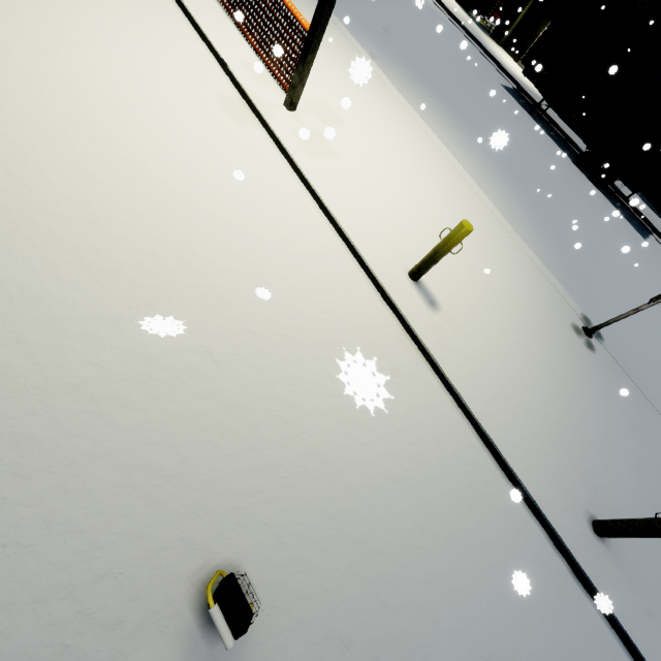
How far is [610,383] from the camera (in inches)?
262

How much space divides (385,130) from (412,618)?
8.54 m

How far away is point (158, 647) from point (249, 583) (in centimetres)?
67

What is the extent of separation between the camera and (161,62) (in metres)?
5.27

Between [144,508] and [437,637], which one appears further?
[437,637]

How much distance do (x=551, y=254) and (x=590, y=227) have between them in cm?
511

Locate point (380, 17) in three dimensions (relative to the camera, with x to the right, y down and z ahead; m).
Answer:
(2.01, -12.60, 13.28)

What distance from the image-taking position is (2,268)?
9.41ft

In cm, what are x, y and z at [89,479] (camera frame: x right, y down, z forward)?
(-180, 111, 247)

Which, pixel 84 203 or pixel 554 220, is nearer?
pixel 84 203

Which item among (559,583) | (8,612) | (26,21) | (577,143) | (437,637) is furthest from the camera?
(577,143)

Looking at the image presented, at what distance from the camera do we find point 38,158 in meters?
3.52

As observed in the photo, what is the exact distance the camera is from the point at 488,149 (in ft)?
37.2

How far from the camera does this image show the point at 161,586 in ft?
7.77

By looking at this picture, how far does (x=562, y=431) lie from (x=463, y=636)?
3.37 metres

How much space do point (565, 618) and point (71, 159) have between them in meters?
7.59

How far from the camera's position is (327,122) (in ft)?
21.3

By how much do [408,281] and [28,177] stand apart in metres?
4.74

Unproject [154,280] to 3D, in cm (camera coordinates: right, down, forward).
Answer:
(-184, -52, 346)

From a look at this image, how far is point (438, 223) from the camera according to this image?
6.57m

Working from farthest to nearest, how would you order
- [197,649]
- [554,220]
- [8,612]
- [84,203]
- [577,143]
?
[577,143] > [554,220] > [84,203] > [197,649] > [8,612]

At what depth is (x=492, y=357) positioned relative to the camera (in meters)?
5.23

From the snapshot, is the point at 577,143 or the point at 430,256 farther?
the point at 577,143
